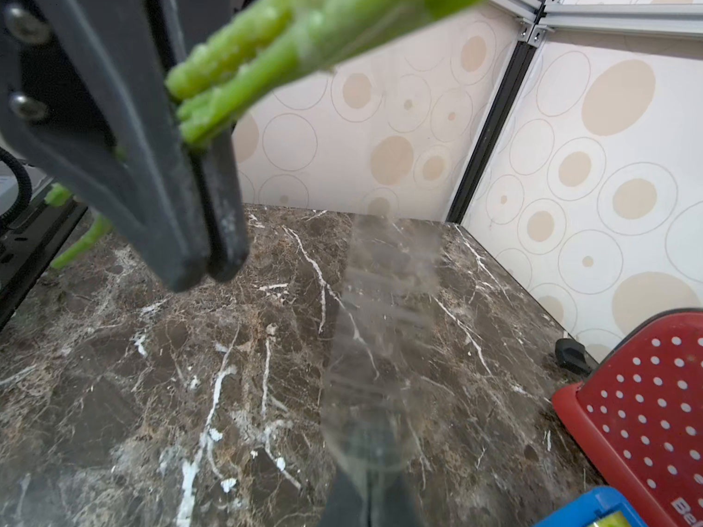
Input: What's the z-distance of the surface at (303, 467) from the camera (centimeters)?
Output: 26.2 cm
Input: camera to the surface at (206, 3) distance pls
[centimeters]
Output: 8.1 cm
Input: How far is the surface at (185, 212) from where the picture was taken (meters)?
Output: 0.068 m
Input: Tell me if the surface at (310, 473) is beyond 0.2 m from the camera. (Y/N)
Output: Y
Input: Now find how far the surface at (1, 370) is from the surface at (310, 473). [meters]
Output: 0.266 m
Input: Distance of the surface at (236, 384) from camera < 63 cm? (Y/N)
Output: Y
